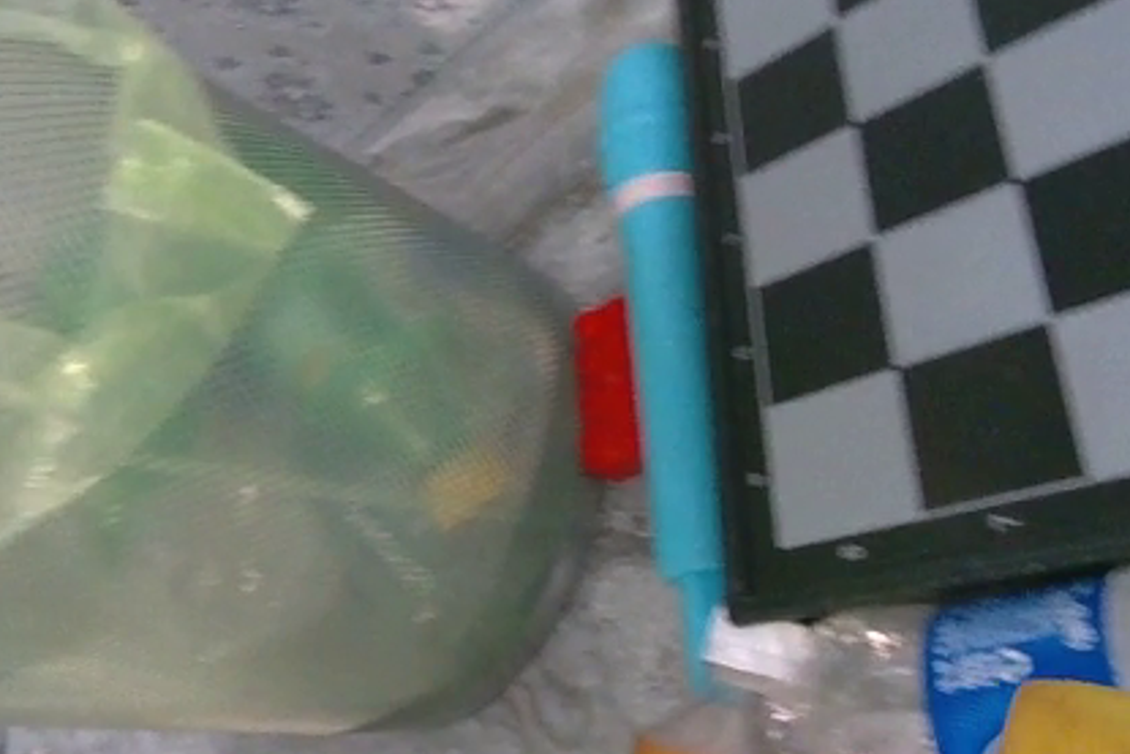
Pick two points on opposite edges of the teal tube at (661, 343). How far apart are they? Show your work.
Physical span ≈ 22.6 cm
Edge pixels: (635, 48), (692, 683)
Span in pixels = √((692 - 635)² + (683 - 48)²) = 638 px
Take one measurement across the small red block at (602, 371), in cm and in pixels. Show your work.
Physical span ≈ 6.6 cm
Edge pixels: (596, 305), (613, 481)
Span in pixels = √((613 - 596)² + (481 - 305)²) = 177 px
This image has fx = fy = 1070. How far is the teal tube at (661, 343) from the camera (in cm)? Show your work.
Distance = focal length × physical span / span in pixels = 1070 × 22.6 / 638 = 37.9 cm
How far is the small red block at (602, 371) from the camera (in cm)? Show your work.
Distance = focal length × physical span / span in pixels = 1070 × 6.6 / 177 = 39.9 cm
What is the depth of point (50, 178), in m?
0.26
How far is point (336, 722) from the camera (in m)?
0.39
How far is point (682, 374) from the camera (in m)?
0.35
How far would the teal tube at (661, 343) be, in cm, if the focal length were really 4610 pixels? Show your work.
Distance = focal length × physical span / span in pixels = 4610 × 22.6 / 638 = 163.3 cm
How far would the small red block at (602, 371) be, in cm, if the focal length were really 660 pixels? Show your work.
Distance = focal length × physical span / span in pixels = 660 × 6.6 / 177 = 24.6 cm
